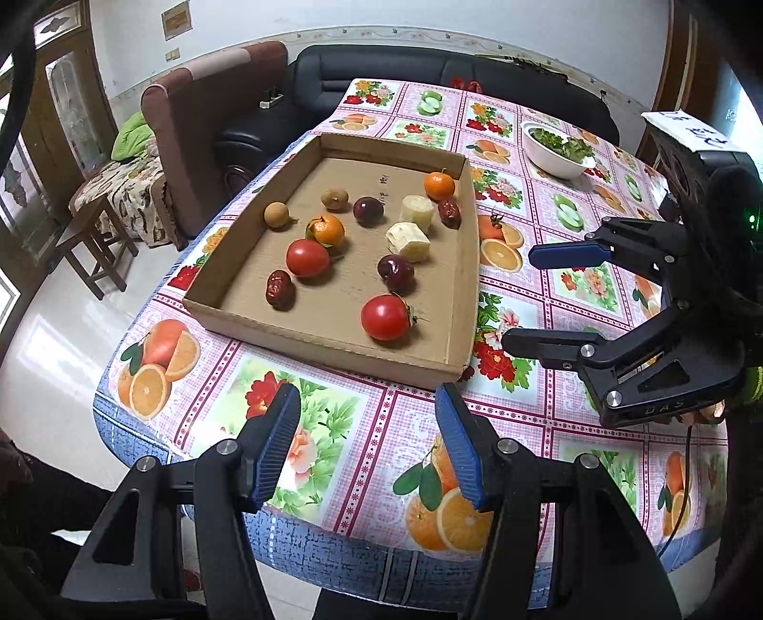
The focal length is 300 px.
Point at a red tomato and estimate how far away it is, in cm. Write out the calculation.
Pixel: (308, 257)
Edges: (285, 258), (329, 258)
Apparent span = 329 - 285 = 44 px
Real span: about 3.5 cm
Distance = focal length * real span / apparent span = 300 * 3.5 / 44 = 23.9 cm
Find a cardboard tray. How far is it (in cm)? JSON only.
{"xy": [335, 315], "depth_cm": 22.6}
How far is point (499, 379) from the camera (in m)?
0.201
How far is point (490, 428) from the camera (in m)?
0.085
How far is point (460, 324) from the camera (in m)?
0.208
